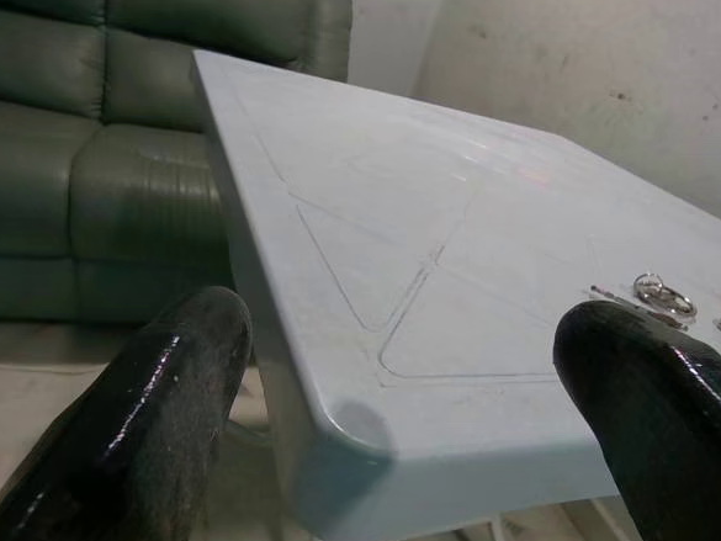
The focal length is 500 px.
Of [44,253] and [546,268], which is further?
[44,253]

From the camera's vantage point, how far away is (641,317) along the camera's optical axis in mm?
86

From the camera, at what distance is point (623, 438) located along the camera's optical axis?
8.0 cm

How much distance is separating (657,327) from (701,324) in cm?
33.0

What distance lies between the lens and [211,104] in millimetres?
510

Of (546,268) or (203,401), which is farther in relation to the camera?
(546,268)

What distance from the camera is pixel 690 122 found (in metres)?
0.961

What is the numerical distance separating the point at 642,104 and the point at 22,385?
4.589 ft

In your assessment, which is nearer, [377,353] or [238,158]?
[377,353]

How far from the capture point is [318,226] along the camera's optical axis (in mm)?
314

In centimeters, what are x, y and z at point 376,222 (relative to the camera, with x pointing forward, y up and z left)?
(34.9, 3.3, -1.2)

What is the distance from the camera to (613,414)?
83 millimetres

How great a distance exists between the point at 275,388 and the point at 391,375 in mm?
49

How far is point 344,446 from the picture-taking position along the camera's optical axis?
0.530 ft

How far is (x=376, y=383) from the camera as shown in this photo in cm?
19.5

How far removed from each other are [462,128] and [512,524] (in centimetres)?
79.7

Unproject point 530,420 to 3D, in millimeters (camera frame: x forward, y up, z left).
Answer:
(203, -61, -69)

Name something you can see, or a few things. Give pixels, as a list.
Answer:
- ring (664, 297)
